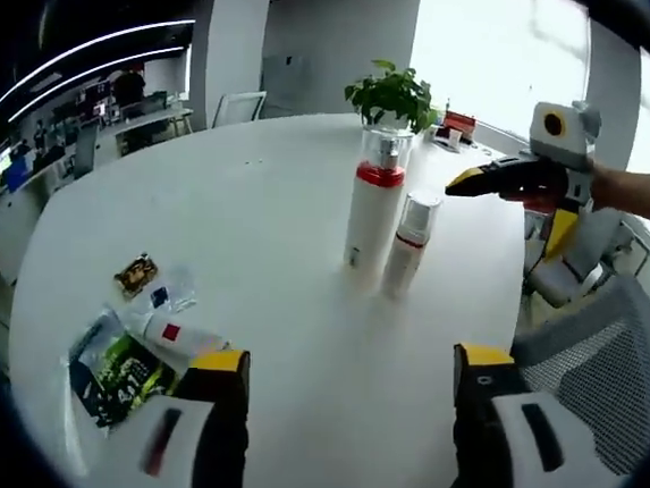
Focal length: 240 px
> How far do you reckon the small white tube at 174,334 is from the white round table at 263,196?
My estimate is 11.8 inches.
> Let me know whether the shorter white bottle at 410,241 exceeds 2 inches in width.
no
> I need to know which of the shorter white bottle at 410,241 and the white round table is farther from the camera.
The white round table lies farther out.
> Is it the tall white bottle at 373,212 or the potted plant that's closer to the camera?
The tall white bottle sits closer.
